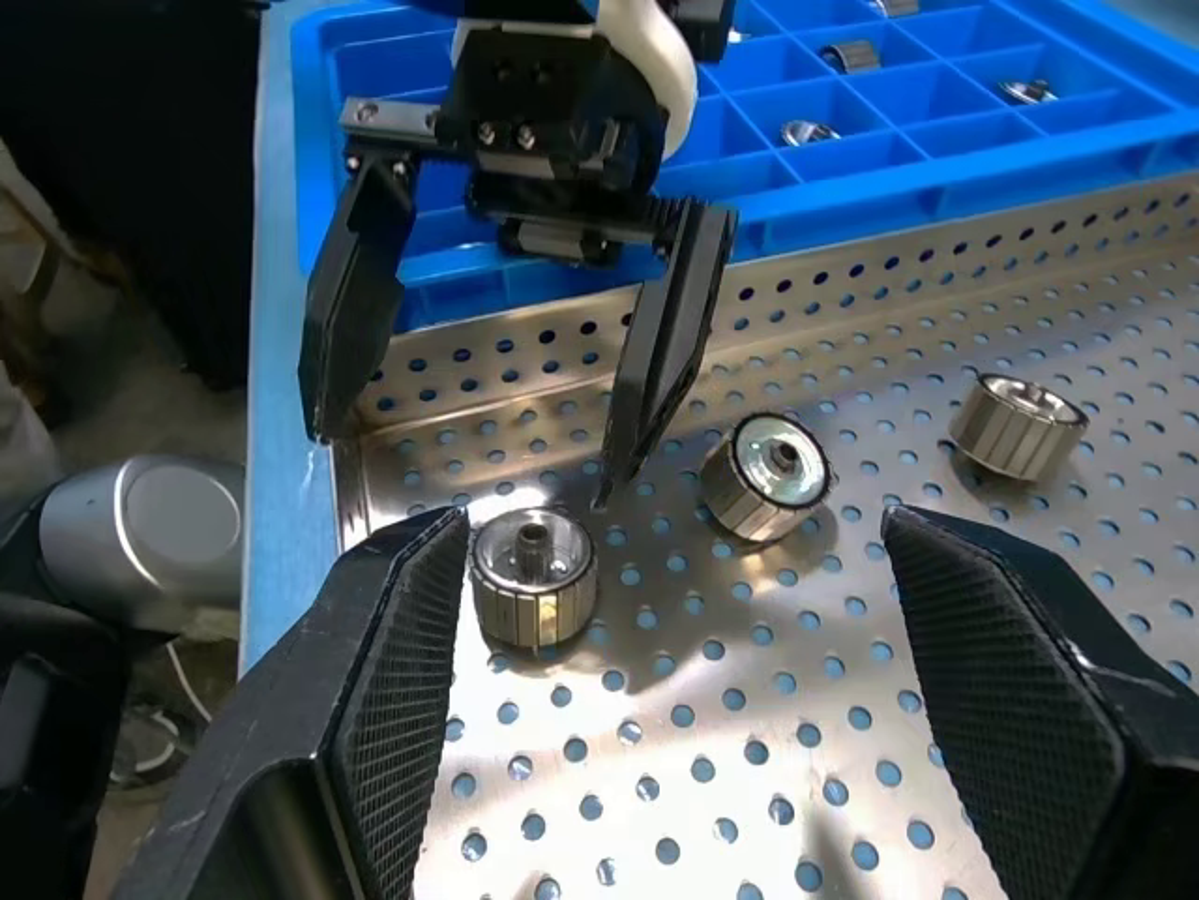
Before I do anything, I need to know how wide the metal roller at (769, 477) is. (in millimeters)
38
